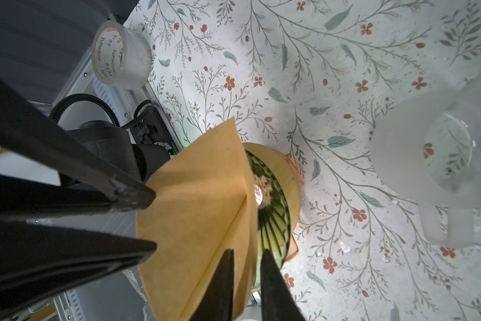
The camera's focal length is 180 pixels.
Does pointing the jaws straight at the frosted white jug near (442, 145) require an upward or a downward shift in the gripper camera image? Up
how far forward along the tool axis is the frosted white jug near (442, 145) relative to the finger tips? 114 millimetres
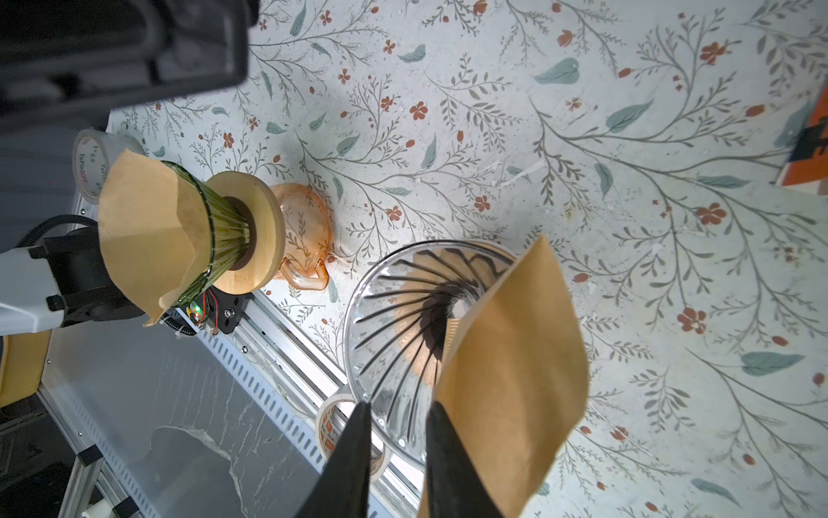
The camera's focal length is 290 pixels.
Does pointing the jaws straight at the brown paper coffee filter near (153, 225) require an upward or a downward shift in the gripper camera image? Up
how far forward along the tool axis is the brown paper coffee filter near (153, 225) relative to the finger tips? 116 millimetres
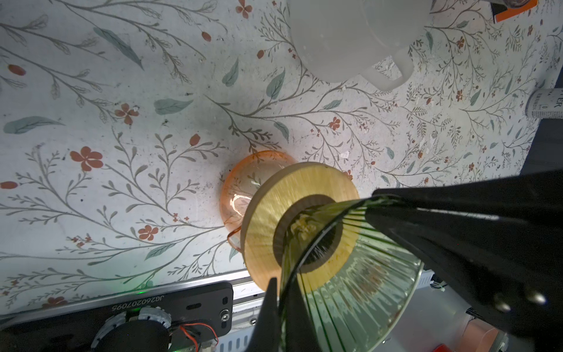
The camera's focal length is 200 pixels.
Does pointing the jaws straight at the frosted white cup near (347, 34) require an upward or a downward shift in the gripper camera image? Up
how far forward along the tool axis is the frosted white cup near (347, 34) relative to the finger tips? 117 millimetres
